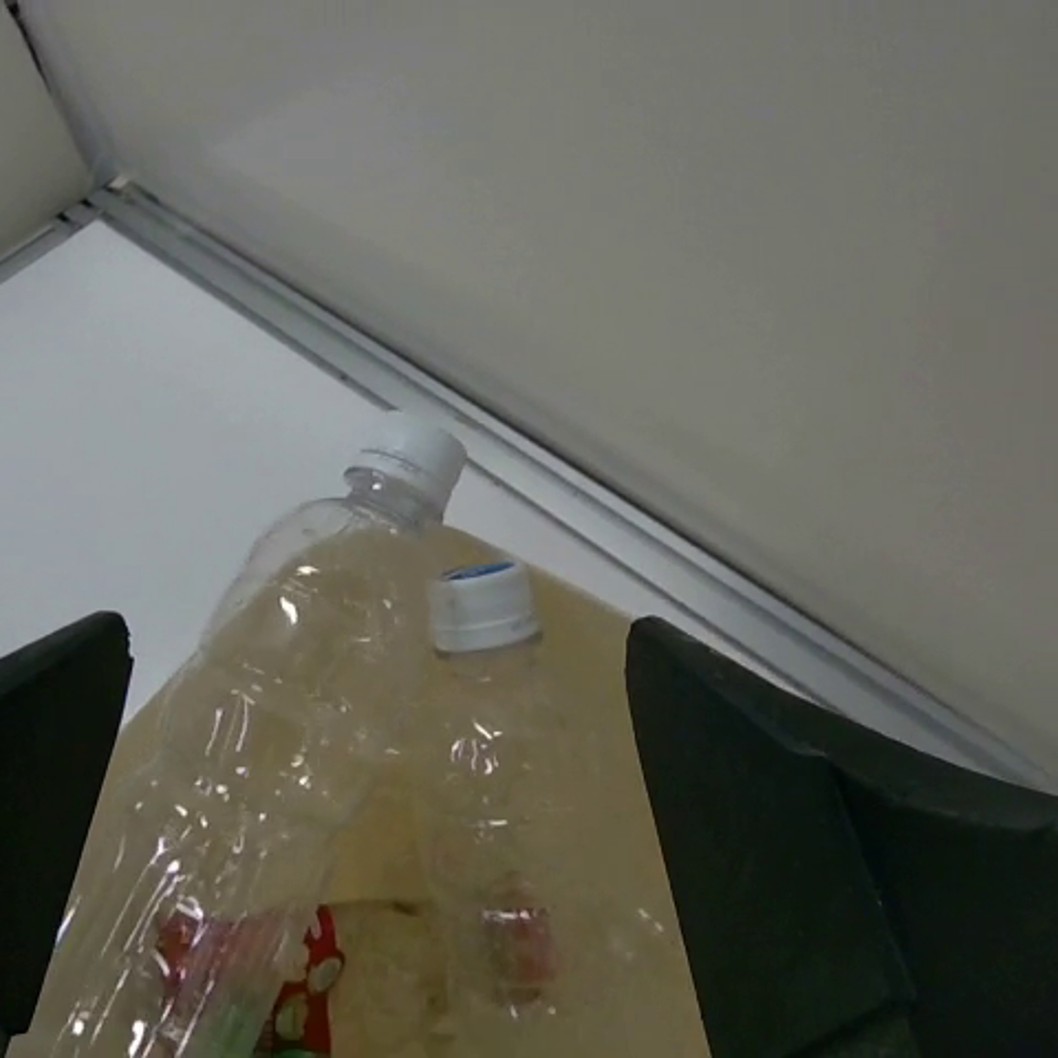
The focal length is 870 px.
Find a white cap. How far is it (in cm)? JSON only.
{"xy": [483, 605], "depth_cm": 25.2}
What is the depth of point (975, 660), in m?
0.45
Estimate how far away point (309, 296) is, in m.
0.74
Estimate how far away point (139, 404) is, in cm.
69.8
